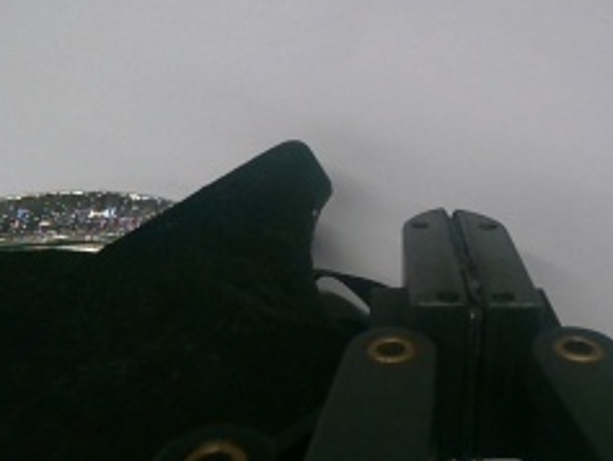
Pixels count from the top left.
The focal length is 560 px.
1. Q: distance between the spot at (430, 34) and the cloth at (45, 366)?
around 123 millimeters
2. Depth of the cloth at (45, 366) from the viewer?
around 99 millimeters
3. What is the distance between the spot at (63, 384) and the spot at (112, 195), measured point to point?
around 34 millimeters
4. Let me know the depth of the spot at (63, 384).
around 104 millimeters
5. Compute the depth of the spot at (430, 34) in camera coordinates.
around 155 millimeters
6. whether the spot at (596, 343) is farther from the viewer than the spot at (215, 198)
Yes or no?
no
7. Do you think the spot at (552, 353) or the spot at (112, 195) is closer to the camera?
the spot at (552, 353)
